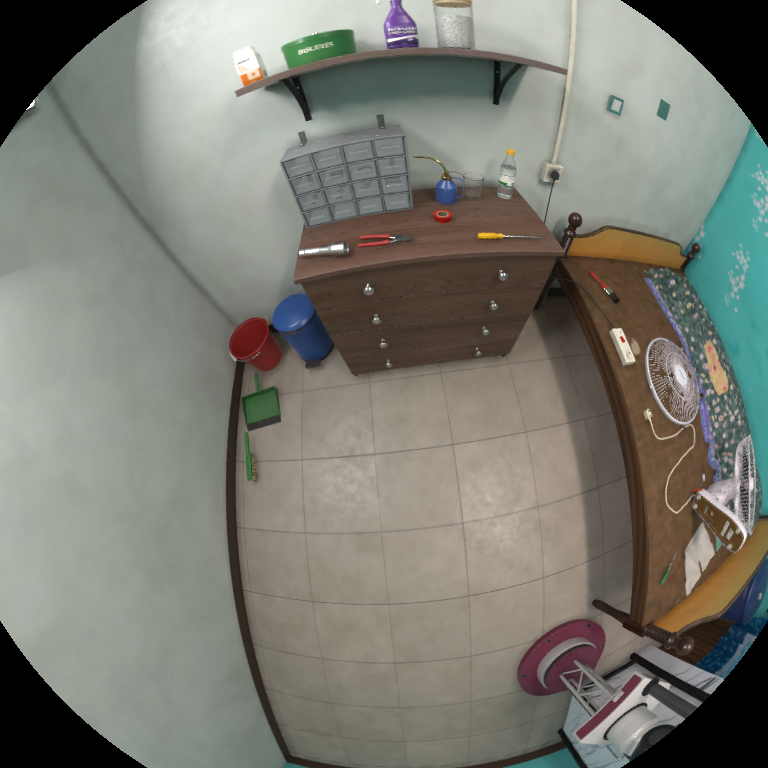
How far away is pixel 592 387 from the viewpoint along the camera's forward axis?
130.0cm

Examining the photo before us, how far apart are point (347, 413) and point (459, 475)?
67.0 centimetres

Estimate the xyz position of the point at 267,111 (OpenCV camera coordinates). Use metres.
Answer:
(-0.393, -0.920, 0.522)

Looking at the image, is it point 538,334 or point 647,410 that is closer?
point 647,410

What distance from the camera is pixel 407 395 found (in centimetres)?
144.8

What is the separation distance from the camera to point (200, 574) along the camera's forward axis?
87.4cm

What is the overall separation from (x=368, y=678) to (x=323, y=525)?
98.3cm

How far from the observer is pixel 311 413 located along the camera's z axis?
4.866 ft

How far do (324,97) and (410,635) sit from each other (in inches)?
89.43

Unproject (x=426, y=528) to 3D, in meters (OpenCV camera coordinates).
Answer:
(0.205, 0.697, 1.174)

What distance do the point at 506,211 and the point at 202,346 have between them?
1591 millimetres

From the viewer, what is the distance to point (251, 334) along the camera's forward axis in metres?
1.582

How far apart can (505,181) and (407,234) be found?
474 mm

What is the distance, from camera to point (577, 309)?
1.073 metres

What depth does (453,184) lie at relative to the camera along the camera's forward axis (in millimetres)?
766

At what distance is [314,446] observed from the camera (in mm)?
1408

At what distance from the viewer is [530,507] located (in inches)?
44.44

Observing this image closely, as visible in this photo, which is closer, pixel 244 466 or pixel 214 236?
pixel 214 236

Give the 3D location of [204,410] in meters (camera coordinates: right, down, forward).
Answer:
(-0.961, 0.142, 1.232)

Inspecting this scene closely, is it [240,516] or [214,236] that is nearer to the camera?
[214,236]

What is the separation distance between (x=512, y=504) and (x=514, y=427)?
15.73 inches
